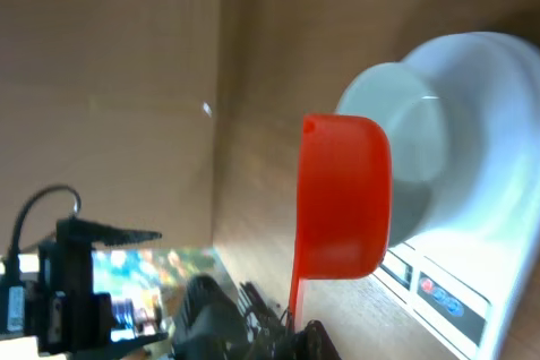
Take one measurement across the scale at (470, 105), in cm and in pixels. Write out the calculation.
Physical size ≈ 20.3 cm
Edges: (439, 37), (506, 331)
Size in pixels = sqrt((506 - 439)^2 + (331 - 37)^2) = 302 px
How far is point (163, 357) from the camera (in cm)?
53.6
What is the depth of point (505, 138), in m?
0.209
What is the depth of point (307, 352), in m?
0.074
